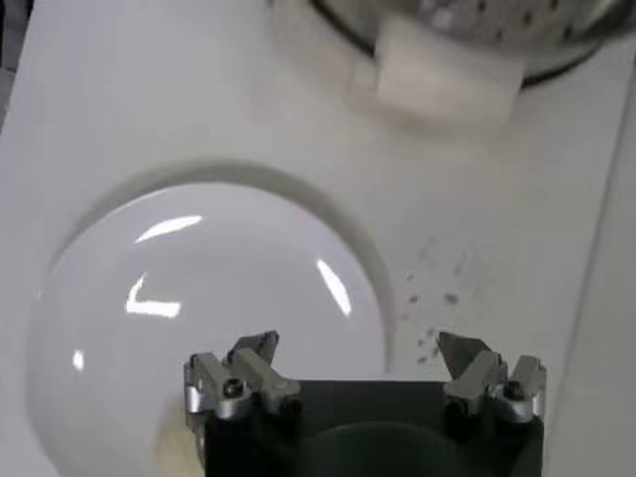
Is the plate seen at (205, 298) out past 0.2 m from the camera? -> yes
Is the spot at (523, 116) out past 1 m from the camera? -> no
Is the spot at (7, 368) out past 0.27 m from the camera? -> yes
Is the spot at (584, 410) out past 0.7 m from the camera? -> no
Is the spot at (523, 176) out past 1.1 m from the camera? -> no
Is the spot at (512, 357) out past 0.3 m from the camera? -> yes
